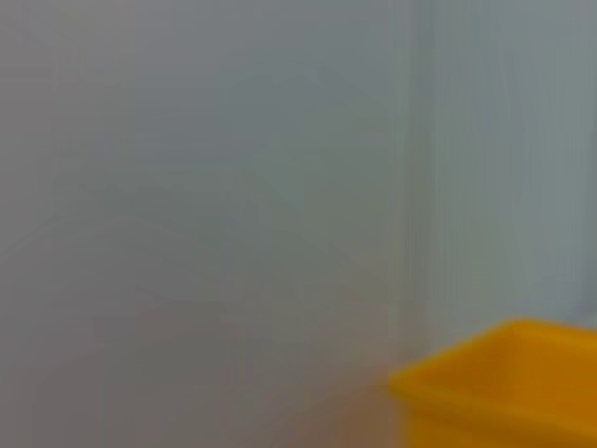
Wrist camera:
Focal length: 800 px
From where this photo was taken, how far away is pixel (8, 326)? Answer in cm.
I'd estimate 33.3 centimetres.

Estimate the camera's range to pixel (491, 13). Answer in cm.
About 54.7 centimetres from the camera.

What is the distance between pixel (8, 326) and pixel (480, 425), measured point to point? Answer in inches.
8.6 inches or so.

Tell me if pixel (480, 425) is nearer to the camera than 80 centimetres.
yes

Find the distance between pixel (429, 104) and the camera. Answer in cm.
Looks like 51.7 centimetres.

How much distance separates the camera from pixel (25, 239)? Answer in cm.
Roughly 33.3 centimetres.

